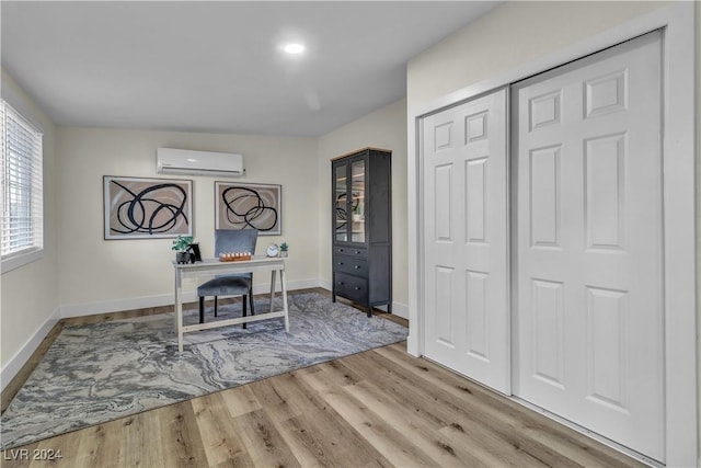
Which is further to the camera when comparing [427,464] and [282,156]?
[282,156]

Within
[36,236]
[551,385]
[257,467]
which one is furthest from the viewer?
[36,236]

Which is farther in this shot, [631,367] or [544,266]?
[544,266]

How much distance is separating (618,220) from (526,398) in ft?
3.87

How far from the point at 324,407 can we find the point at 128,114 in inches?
156

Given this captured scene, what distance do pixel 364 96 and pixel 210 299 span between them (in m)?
3.51

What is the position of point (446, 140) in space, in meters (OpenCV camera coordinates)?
(0.72, -0.70, 2.65)

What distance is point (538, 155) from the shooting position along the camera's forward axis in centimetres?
209

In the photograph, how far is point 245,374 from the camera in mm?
2691

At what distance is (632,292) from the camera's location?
169 cm

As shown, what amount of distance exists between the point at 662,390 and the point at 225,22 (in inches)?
123

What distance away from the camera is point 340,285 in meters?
4.73

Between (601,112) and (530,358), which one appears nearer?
(601,112)

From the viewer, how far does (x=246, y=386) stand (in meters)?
2.51

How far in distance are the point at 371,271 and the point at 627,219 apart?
8.99ft

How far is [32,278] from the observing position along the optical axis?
333 cm

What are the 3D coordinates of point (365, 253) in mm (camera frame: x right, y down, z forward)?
(175, 234, 4207)

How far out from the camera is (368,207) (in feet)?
13.6

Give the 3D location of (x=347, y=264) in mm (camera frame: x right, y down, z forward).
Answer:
(-35, 394, 4555)

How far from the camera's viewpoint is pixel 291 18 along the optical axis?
2.27 m

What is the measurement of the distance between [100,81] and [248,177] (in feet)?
8.06

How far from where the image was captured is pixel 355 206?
4.46 metres

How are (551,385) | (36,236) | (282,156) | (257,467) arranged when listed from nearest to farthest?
(257,467), (551,385), (36,236), (282,156)
